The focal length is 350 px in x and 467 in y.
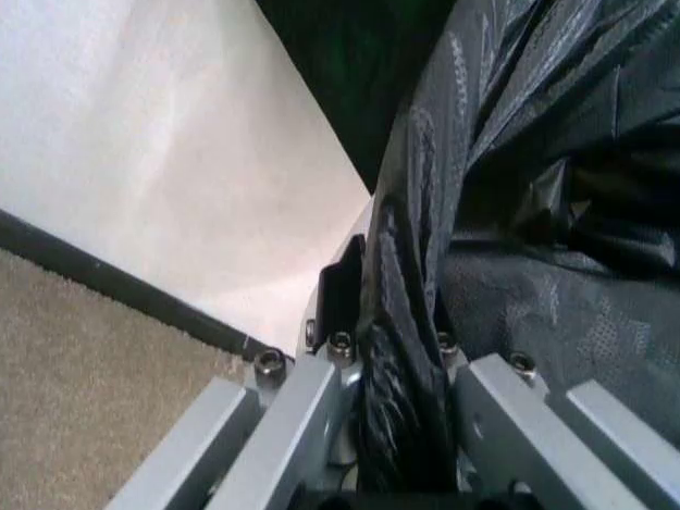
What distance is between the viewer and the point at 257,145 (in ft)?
1.130

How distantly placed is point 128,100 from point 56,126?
0.078m

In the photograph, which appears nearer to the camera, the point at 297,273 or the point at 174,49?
the point at 174,49

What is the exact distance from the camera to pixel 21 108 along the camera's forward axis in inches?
12.04

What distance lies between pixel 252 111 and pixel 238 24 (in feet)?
0.203

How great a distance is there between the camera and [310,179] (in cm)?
37.7

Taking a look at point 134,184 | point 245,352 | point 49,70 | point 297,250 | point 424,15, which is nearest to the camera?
point 424,15

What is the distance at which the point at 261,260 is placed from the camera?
1.509 feet

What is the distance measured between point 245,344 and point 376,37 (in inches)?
17.91

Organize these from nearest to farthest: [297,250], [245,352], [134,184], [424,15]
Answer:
1. [424,15]
2. [134,184]
3. [297,250]
4. [245,352]

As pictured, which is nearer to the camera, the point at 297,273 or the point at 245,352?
the point at 297,273

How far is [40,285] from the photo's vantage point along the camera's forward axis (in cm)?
43.0

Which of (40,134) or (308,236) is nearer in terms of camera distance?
(40,134)

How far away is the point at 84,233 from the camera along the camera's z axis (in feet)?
1.364

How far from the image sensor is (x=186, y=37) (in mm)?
273

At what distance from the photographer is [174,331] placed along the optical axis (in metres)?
0.545

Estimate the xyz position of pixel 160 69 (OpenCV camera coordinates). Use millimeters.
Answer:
(-149, -116, 289)

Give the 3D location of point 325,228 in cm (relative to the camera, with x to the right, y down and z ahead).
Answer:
(-1.7, -2.4, 42.5)

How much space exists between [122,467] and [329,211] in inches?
13.94

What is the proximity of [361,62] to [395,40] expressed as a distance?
28 millimetres

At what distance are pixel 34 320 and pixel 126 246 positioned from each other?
0.401 feet

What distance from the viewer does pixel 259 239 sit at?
17.10 inches

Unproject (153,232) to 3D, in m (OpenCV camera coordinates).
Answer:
(-0.223, -0.021, 0.418)
